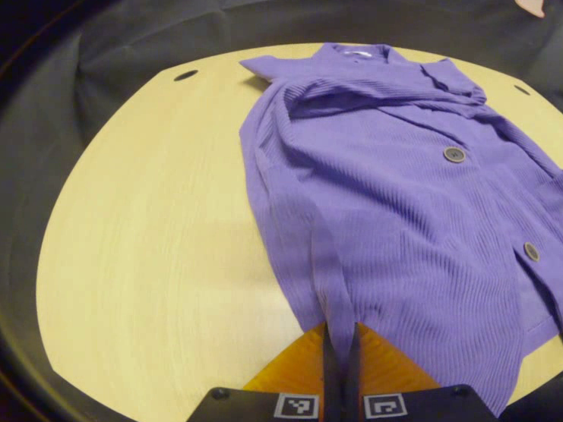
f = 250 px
Which lies at the greater depth: the spot at pixel (415, 334) or the spot at pixel (291, 197)?
The spot at pixel (291, 197)

The spot at pixel (270, 130) closer than the spot at pixel (333, 337)? True or false?
False

distance camera the spot at pixel (190, 268)
18.7 cm

whats closer to the camera the spot at pixel (362, 334) or the spot at pixel (453, 186)
The spot at pixel (362, 334)

What distance separates the spot at pixel (362, 334) from the spot at pixel (333, 337)?
1.7 cm

